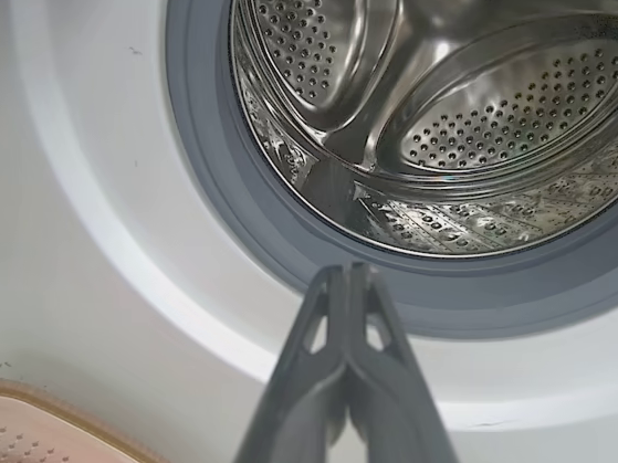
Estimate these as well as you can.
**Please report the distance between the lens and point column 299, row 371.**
8.3cm.

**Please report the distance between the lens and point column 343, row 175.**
73.3cm.

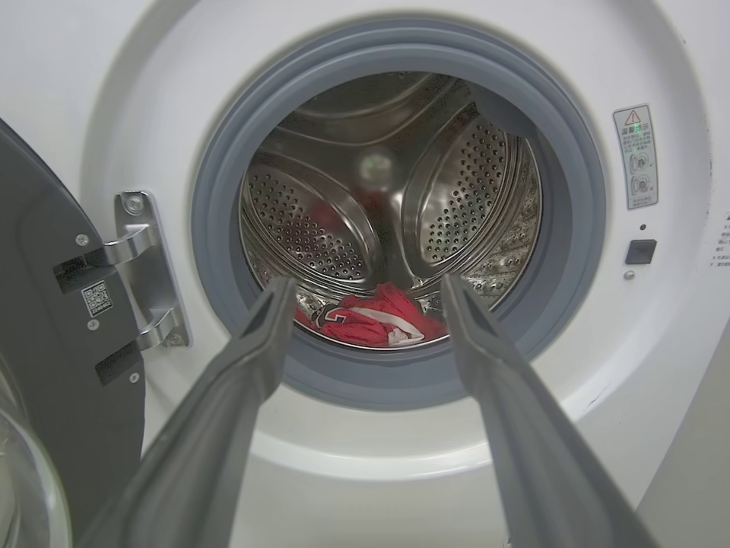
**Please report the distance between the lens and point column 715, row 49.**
22.6cm.

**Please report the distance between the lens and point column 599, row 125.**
26.7cm.

